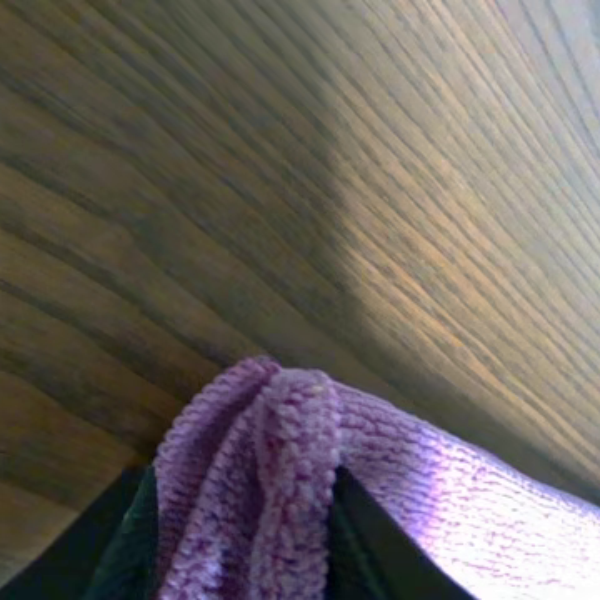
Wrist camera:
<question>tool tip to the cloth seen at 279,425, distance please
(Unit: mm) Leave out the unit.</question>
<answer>18</answer>
